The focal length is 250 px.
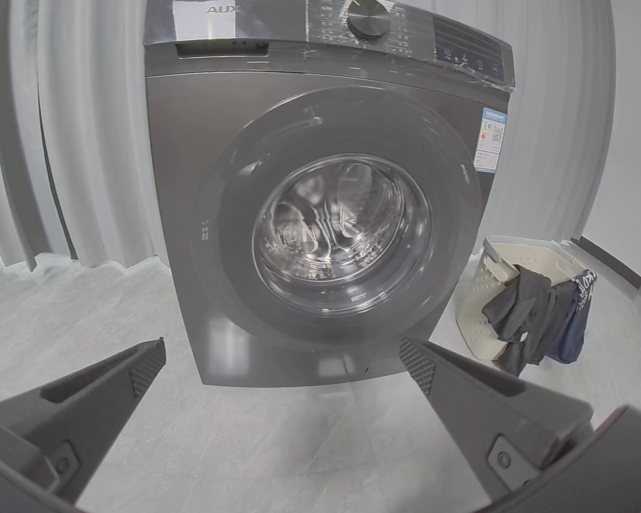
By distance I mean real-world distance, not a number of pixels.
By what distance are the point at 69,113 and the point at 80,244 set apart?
0.567m

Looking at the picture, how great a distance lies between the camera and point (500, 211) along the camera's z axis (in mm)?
1297

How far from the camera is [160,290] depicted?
87.1cm

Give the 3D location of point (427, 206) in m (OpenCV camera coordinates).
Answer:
(0.177, -0.077, 0.396)

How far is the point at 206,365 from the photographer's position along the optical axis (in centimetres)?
54.7

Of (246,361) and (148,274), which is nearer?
(246,361)

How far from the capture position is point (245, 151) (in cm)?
28.2

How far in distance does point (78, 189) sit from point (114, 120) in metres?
0.342

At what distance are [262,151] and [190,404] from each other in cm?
64.3

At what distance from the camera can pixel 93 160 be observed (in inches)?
25.82

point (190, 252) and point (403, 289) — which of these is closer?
point (190, 252)

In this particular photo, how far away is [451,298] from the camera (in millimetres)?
1060

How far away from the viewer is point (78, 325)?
633mm

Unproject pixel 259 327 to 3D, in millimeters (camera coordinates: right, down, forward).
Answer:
(-109, 135, 454)

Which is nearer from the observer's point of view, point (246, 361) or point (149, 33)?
point (149, 33)

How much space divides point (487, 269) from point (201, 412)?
916 mm

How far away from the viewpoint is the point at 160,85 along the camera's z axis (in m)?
0.232
